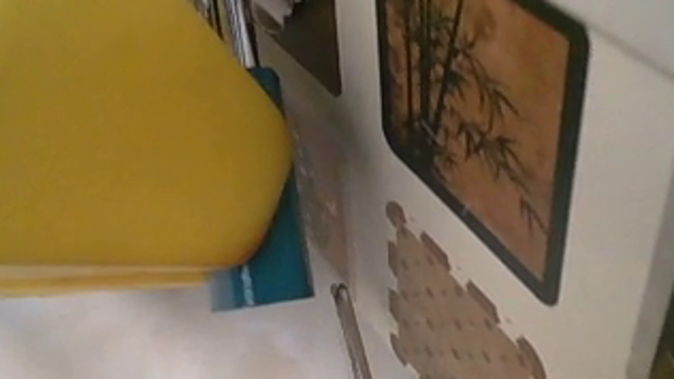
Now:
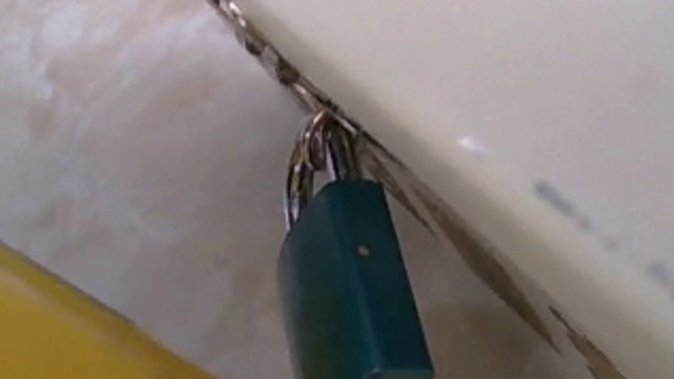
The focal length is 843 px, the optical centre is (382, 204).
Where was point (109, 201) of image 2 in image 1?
hidden
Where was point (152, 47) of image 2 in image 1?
out of view
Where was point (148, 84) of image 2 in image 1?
out of view
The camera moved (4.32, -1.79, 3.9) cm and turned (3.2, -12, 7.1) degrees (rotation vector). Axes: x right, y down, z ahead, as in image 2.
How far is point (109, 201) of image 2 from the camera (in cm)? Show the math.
Same point in image 1: hidden, so can't triangulate
Depth ≈ 23.4 cm
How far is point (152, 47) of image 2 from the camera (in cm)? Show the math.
Same point in image 1: out of view, so can't triangulate
Depth ≈ 28.5 cm
